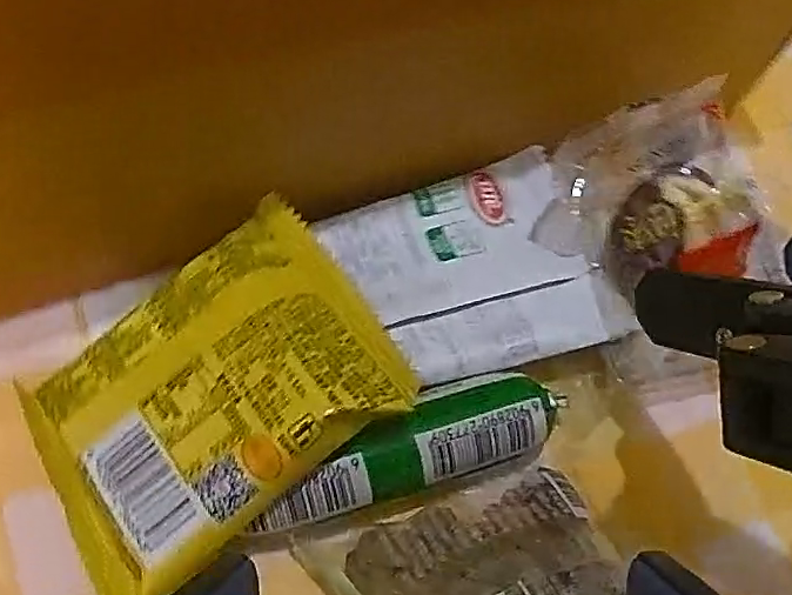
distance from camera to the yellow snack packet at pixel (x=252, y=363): 19 centimetres.
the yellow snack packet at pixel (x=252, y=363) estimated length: 8 centimetres.
